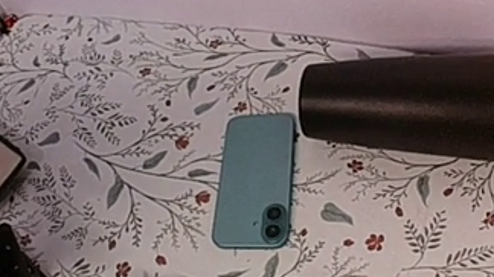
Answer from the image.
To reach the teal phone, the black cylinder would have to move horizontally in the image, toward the left.
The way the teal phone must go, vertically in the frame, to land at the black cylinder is up.
